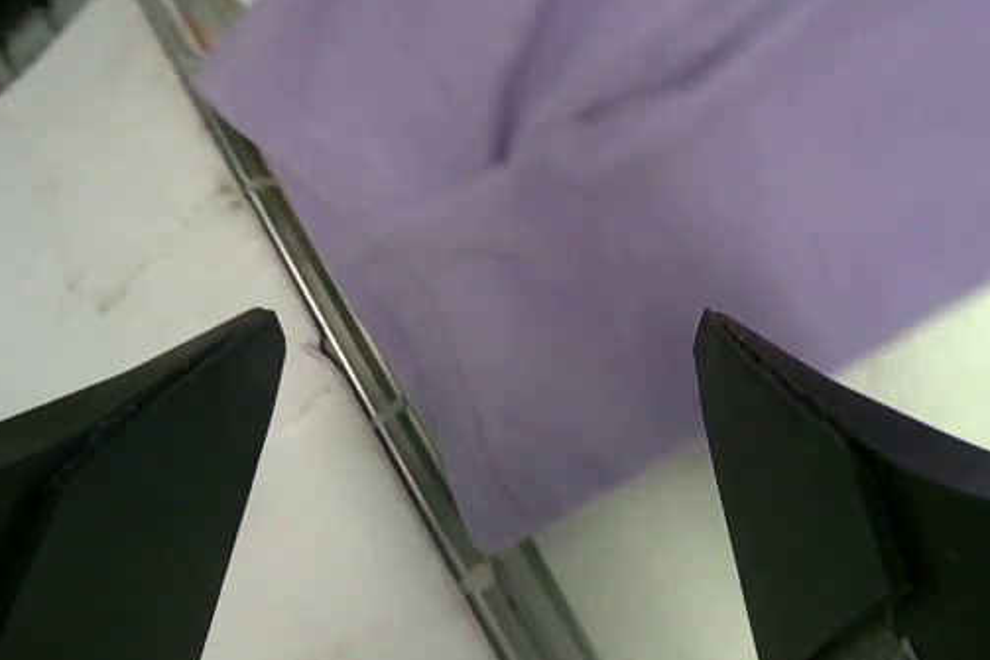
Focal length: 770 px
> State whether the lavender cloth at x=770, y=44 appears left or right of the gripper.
right
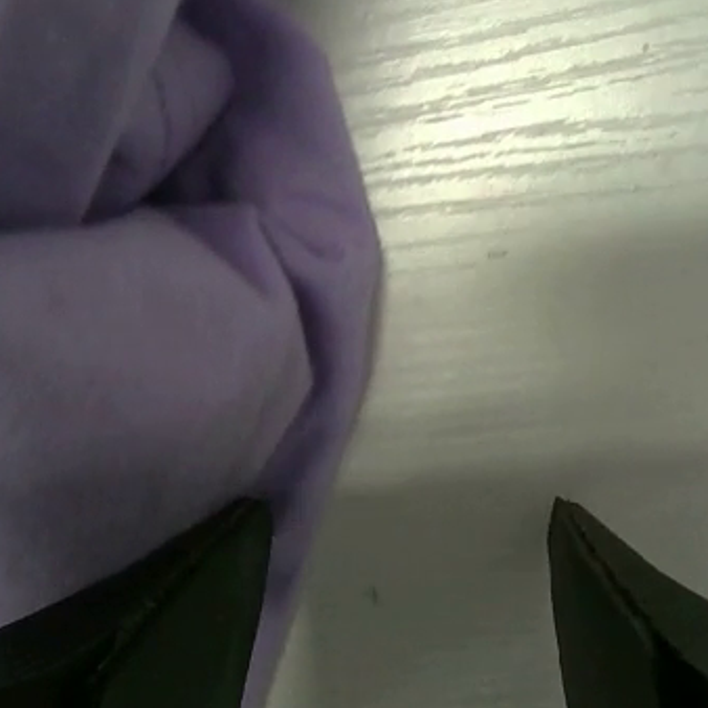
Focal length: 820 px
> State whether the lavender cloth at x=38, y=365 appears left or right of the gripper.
left
